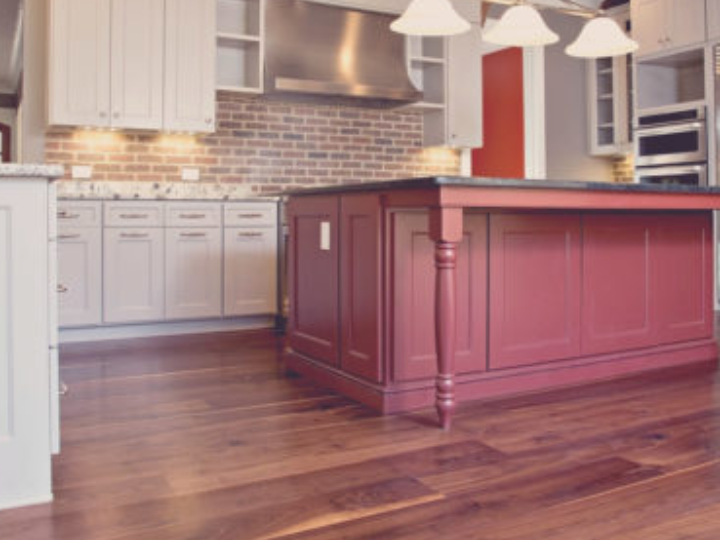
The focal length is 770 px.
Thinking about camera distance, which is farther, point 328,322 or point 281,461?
point 328,322

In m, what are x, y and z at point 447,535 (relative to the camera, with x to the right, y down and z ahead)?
(0.19, 0.57, 1.65)

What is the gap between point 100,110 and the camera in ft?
16.0

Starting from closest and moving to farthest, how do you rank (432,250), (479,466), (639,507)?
(639,507) < (479,466) < (432,250)

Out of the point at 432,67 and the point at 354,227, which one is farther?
the point at 432,67

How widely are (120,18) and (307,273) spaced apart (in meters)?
2.47

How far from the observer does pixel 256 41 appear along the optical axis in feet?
17.6

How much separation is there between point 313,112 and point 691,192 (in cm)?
331

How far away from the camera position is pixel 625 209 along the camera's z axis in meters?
3.22

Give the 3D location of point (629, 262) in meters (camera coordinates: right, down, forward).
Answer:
(1.22, -0.04, 3.41)

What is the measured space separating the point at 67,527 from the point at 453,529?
859mm

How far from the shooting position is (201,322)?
503cm

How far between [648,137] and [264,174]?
3.04 m

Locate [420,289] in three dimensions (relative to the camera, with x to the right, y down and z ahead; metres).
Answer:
(0.23, 0.07, 2.86)

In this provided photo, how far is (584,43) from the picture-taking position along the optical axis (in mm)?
3454

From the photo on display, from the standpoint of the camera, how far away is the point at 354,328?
9.93 ft

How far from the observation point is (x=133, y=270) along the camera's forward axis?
4711 mm

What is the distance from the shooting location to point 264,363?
3.81 meters

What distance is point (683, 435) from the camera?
7.81 feet

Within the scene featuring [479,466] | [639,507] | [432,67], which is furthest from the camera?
[432,67]

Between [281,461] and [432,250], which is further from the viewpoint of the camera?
[432,250]

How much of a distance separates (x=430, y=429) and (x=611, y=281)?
1294 millimetres

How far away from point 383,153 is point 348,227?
124 inches
